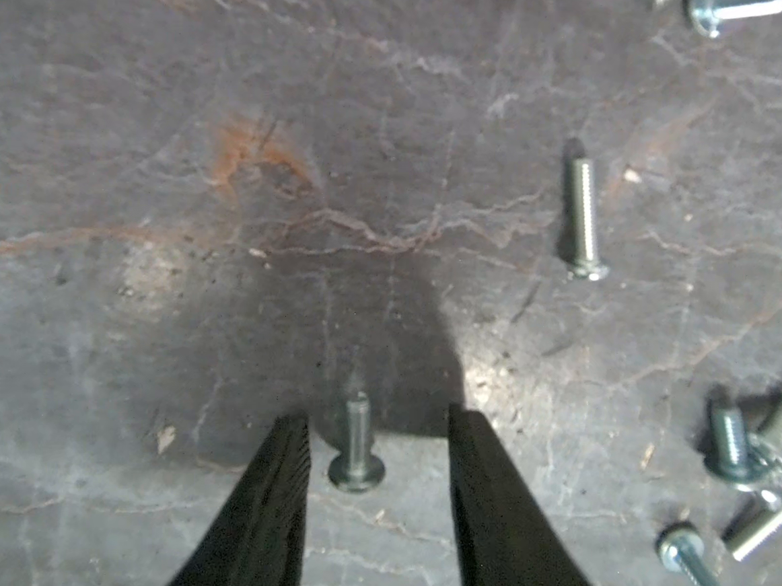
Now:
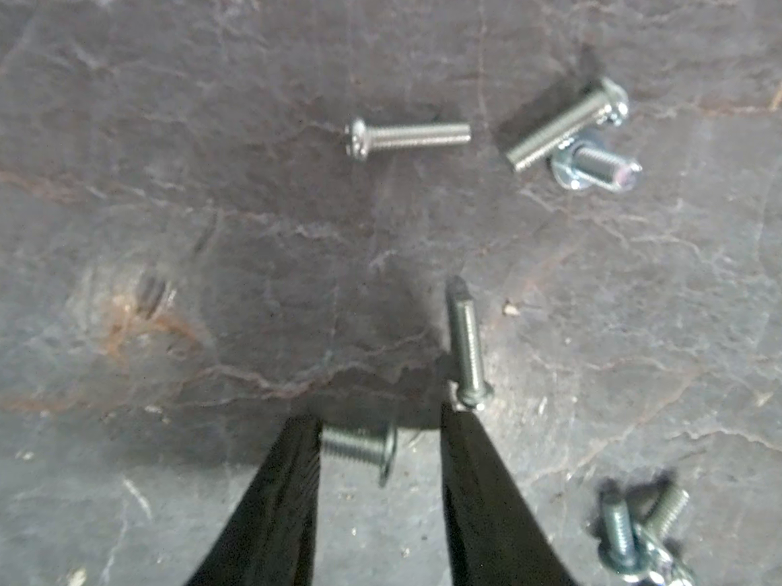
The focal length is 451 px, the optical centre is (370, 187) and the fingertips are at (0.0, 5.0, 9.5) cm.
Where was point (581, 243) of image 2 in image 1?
[711, 104]
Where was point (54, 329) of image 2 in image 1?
[167, 152]
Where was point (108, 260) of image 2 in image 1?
[225, 80]
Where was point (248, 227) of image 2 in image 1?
[368, 55]
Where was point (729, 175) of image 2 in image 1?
out of view
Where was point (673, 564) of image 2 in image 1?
out of view
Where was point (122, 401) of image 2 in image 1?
[227, 240]
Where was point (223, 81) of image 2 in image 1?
out of view
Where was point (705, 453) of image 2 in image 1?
out of view
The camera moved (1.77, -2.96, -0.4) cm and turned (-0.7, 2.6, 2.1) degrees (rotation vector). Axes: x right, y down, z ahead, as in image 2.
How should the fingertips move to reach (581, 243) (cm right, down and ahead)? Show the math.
In image 1: (711, 104)
Lens distortion: small
Without the rotation = (711, 104) rotated by (0.7, -2.6, -2.1) degrees = (677, 89)
Disparity in y = 89 - 243 = -154 px
Pixels from centre = 89 - 187 = -98 px
Depth = (focal length * move down - pixels from centre * move ahead) / disparity = (451 * (-2.96) - (-98) * (-0.4)) / (-154) = (-1334.96 - 39.2) / (-154) = -1374.16 / (-154) = 8.9 cm
Right of the camera = (x - centre x) * depth / focal length = (581 - 370) * 8.9 / 451 = 4.2 cm
Down from the camera = (y - centre y) * depth / focal length = (243 - 187) * 8.9 / 451 = 1.1 cm
Offset = (right, down, depth) - fingertips = (4.2, 1.1, 8.9) - (0.0, 5.0, 9.5) = (4.2, -3.9, -0.6) cm
Between the fingers? no
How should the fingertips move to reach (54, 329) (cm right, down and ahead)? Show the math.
In image 1: (167, 152)
Lens distortion: small
Without the rotation = (167, 152) rotated by (0.7, -2.6, -2.1) degrees = (140, 154)
Disparity in y = 154 - 329 = -175 px
Pixels from centre = 154 - 187 = -33 px
Depth = (focal length * move down - pixels from centre * move ahead) / disparity = (451 * (-2.96) - (-33) * (-0.4)) / (-175) = (-1334.96 - 13.2) / (-175) = -1348.16 / (-175) = 7.7 cm
Right of the camera = (x - centre x) * depth / focal length = (54 - 370) * 7.7 / 451 = -5.4 cm
Down from the camera = (y - centre y) * depth / focal length = (329 - 187) * 7.7 / 451 = 2.4 cm
Offset = (right, down, depth) - fingertips = (-5.4, 2.4, 7.7) - (0.0, 5.0, 9.5) = (-5.4, -2.6, -1.8) cm
Between the fingers? no
